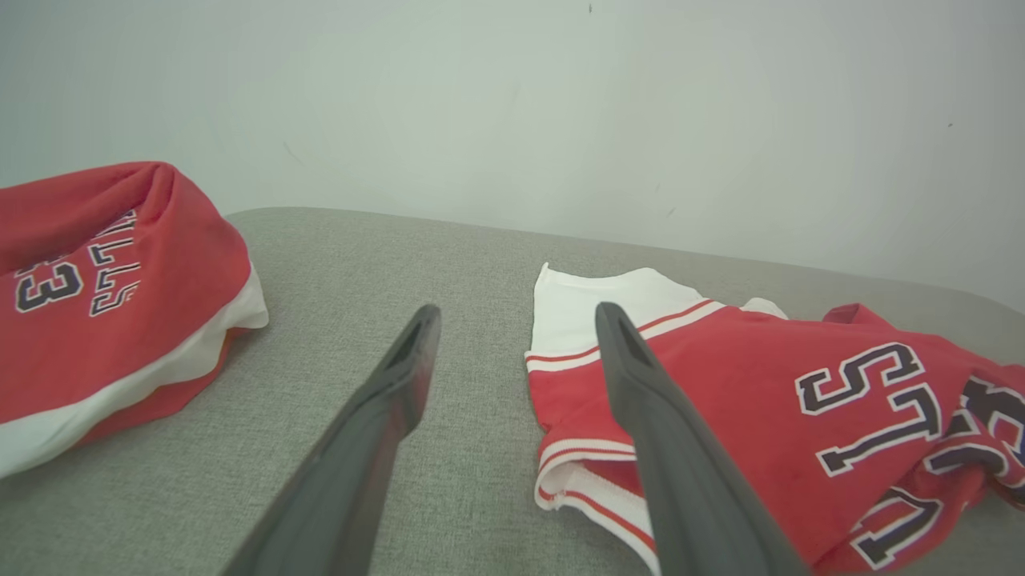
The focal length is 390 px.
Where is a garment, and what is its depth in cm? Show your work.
Pixel: (130, 282)
Edge pixels: (81, 172), (140, 423)
Size in pixels = √((140 - 81)² + (423 - 172)²) = 258 px
Physical size ≈ 12.8 cm
Distance = focal length · physical size / size in pixels = 390 · 12.8 / 258 = 19.3 cm
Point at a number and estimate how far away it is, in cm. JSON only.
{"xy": [877, 545], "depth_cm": 16.2}
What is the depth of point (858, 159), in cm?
56.7
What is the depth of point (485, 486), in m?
0.187
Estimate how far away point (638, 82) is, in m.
0.522
